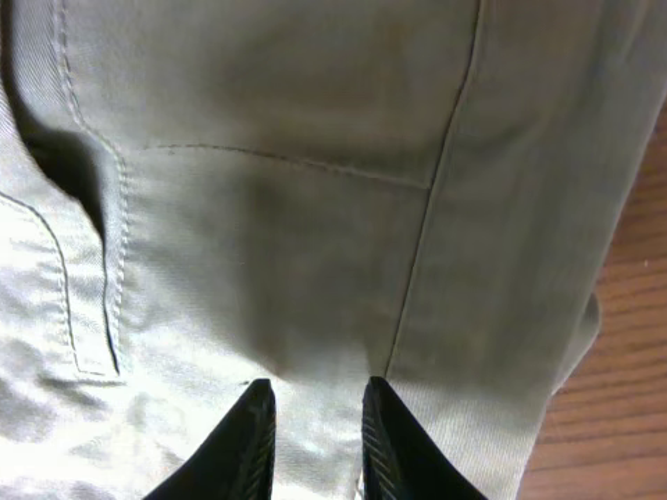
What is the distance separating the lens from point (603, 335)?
129 millimetres

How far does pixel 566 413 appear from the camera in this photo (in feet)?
0.448

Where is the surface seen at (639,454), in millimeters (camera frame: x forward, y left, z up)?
(139, -93, -62)

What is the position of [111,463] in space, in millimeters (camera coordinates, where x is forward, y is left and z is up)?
(127, 64, -62)

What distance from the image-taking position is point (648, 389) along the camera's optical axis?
13.3 centimetres

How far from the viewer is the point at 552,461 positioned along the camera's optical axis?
14.1cm

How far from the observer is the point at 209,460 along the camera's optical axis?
0.199 ft

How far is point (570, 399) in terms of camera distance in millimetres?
135

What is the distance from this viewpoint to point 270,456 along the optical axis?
0.287 feet

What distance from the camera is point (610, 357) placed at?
0.131 metres

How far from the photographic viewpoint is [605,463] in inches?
5.53
